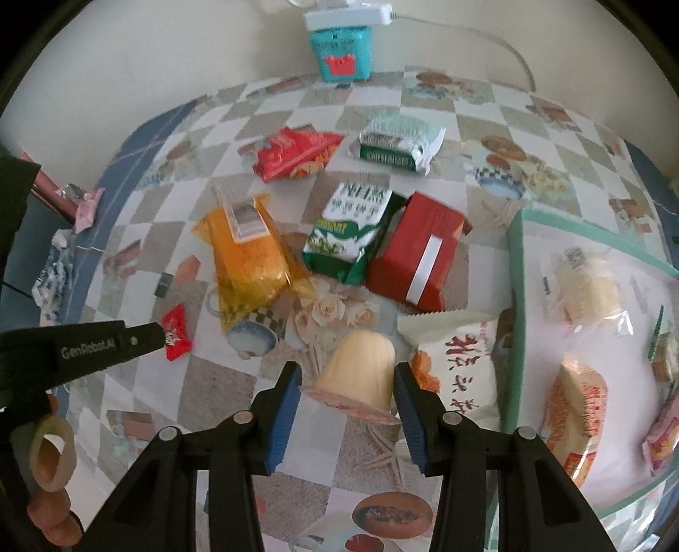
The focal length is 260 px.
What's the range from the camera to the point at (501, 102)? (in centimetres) Approximately 23.2 centimetres.
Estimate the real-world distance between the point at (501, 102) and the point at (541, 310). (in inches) Approximately 12.0 inches.
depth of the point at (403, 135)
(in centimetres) Approximately 18.5 centimetres.
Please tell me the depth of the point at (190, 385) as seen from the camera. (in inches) Approximately 6.8 inches.
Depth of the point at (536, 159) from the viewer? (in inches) Approximately 7.6 inches.
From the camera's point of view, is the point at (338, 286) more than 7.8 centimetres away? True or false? True.
